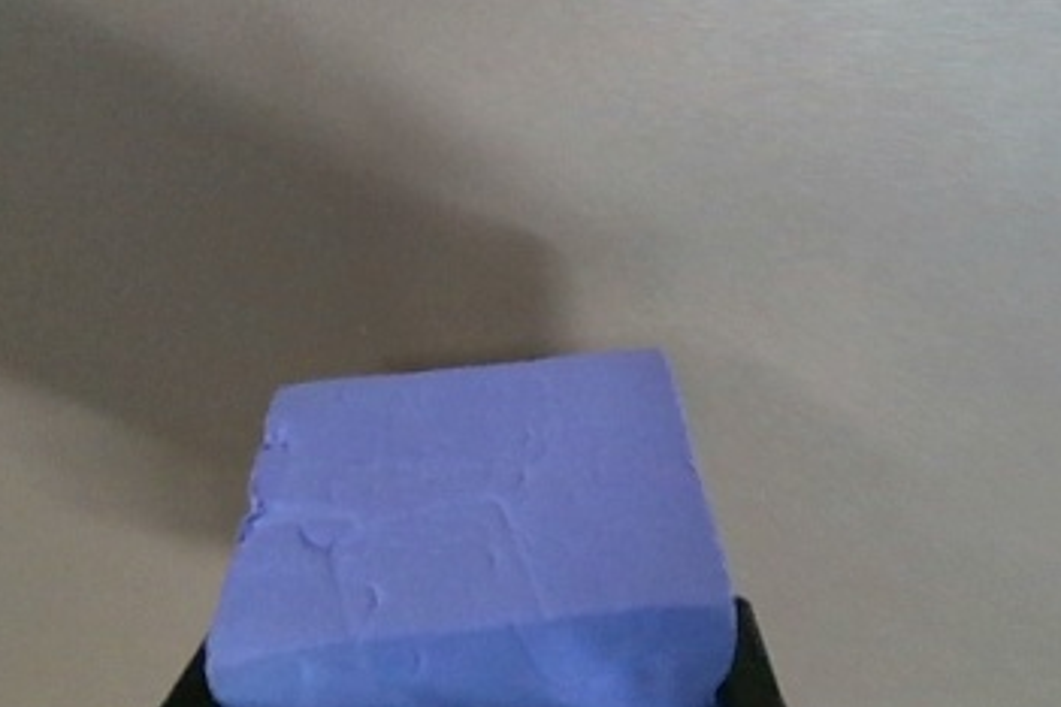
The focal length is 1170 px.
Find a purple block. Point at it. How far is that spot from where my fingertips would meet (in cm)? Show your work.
Where the fingertips would meet: pixel (489, 645), depth ≈ 16.4 cm
Purple block: pixel (476, 629), depth ≈ 12.5 cm
Ahead = object depth - fingertip depth = 12.5 - 16.4 = -3.9 cm
Right of the fingertips ≈ 0.1 cm
Down from the fingertips ≈ -1.6 cm
Straight-line distance = √(ahead² + right² + down²) = √((-3.9)² + 0.1² + (-1.6)²) = 4.2 cm
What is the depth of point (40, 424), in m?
0.208
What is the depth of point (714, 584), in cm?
12.9
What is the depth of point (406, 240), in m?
0.201
